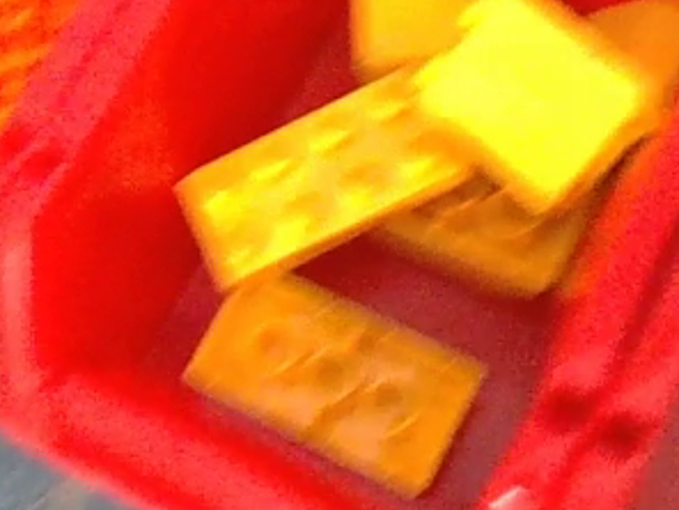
d(the surface at (290, 164), the containers near (115, 435)) (cm) ... 7.6
viewer distance to the surface at (469, 86) (cm) ... 19.7
the surface at (622, 377) to the surface at (469, 86) straight line (cm) ... 7.6
the surface at (8, 49) → the surface at (154, 214) length (cm) ... 6.4
the containers near (115, 435) observed depth (cm) ... 19.7
